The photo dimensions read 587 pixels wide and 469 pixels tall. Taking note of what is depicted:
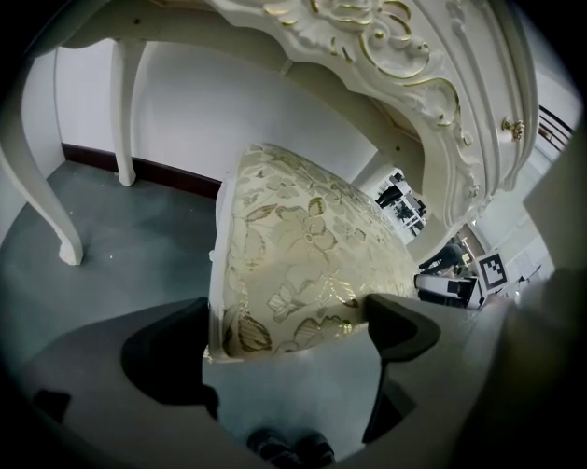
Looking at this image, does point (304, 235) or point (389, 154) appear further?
point (389, 154)

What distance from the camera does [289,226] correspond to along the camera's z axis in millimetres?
101

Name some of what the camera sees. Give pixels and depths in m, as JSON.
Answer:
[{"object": "dark skirting", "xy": [172, 172], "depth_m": 0.412}, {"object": "cushion", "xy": [294, 255], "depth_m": 0.094}]

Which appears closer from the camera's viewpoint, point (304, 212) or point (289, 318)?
point (289, 318)

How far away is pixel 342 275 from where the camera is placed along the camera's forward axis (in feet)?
0.334

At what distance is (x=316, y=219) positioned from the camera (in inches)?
4.47

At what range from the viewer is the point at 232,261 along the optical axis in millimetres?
77

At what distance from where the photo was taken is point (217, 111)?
0.308 metres

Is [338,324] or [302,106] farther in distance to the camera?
[302,106]

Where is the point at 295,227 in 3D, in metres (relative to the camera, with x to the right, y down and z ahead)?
(0.001, -0.005, 0.102)

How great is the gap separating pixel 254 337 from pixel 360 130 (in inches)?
20.69

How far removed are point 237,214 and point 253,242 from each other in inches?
0.94

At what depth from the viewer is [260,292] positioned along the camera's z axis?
0.243 feet

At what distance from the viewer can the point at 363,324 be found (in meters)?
0.093

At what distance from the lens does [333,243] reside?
110 millimetres

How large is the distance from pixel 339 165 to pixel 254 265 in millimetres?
596

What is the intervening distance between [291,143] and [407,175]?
0.411 metres

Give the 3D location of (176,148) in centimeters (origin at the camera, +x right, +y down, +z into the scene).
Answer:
(-40.9, -30.2, 36.1)
